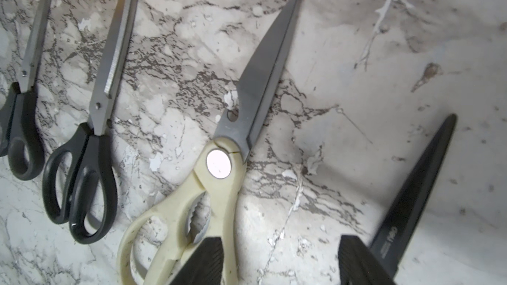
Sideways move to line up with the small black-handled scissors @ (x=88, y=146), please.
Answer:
Estimate: 117 millimetres left.
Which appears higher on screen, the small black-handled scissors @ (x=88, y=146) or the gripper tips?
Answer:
In the picture, the small black-handled scissors @ (x=88, y=146) appears higher than the gripper tips.
